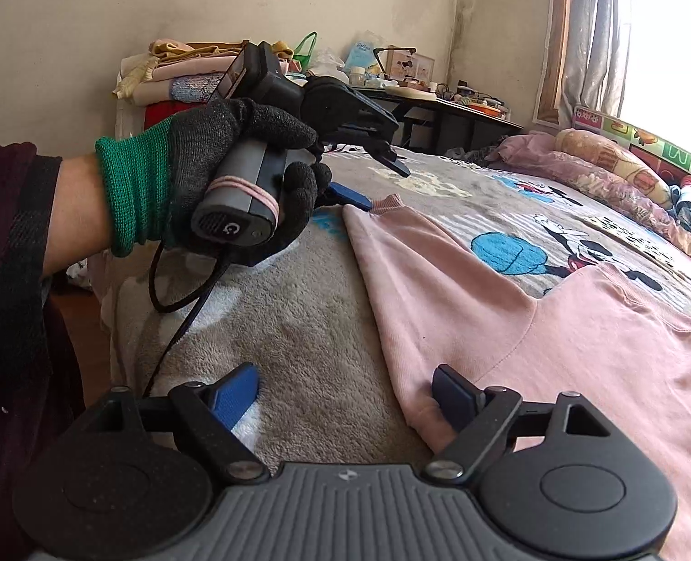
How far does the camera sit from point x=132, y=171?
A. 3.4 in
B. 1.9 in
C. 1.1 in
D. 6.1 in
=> D.
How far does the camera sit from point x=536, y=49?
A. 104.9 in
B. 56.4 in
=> B.
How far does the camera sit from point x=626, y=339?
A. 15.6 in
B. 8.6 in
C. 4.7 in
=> B.
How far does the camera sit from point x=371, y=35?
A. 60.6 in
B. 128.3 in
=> A.
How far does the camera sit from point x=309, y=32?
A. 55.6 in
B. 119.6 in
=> A.
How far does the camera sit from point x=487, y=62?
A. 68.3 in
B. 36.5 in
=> A.
